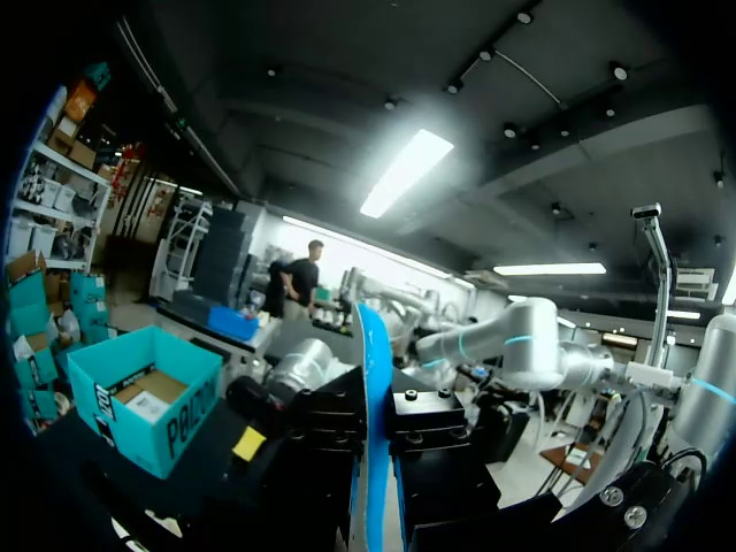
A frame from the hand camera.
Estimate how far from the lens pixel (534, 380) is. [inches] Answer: 14.0 inches.
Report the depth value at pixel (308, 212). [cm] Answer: Depth: 500.1 centimetres.
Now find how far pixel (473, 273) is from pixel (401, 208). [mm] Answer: Straight line: 2213 millimetres.
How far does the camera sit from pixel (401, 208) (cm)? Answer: Looks like 417.8 centimetres.
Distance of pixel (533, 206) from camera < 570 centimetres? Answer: yep
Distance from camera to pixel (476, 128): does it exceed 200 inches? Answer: nope
